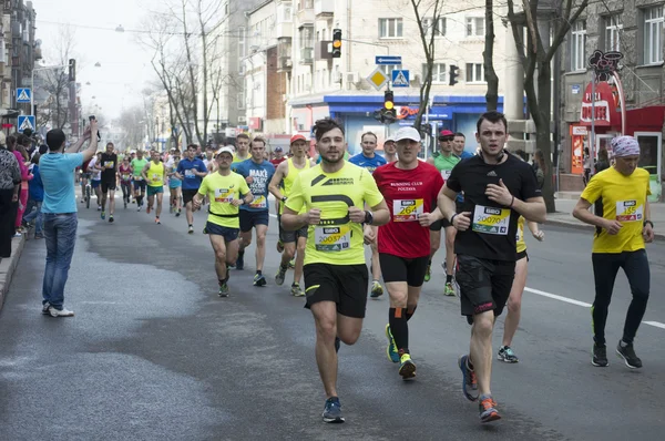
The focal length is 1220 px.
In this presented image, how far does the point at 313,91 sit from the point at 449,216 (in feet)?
225

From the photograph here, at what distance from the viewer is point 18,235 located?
21.7 m

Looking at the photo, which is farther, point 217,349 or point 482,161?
point 217,349

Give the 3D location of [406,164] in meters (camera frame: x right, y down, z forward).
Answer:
(0.55, -0.42, 9.18)

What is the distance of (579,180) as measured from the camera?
4212 cm

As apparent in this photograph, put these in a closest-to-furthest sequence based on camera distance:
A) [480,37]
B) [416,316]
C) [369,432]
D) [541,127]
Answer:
1. [369,432]
2. [416,316]
3. [541,127]
4. [480,37]

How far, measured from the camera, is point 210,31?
7475 cm

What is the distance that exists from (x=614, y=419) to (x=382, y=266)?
2381mm

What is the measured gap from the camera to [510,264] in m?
7.45

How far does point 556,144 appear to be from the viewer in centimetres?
4288

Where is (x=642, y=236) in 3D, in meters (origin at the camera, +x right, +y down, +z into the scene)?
(2.30, 0.12, 9.09)

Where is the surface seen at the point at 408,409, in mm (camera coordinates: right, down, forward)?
(461, 1148, 7434)

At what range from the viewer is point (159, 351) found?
9.77 meters

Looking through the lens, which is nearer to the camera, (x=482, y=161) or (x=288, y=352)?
(x=482, y=161)

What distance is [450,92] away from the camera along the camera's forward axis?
228 feet

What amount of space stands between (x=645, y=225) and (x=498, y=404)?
7.53 feet

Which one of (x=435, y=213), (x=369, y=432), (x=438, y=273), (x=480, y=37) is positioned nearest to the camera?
(x=369, y=432)

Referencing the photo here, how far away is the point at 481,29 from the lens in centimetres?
7006

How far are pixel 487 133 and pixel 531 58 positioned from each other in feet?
79.3

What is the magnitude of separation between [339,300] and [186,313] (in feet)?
17.1

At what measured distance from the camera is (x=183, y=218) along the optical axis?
3069 cm

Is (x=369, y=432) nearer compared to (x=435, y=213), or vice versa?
(x=369, y=432)

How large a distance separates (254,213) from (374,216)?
7.55 metres
